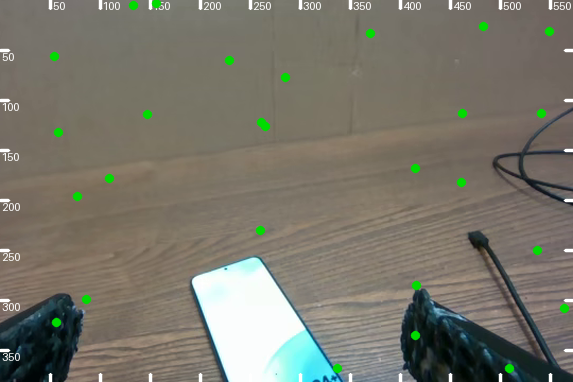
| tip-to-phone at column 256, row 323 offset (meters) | right by 0.01, down by 0.15, forward by 0.14 |
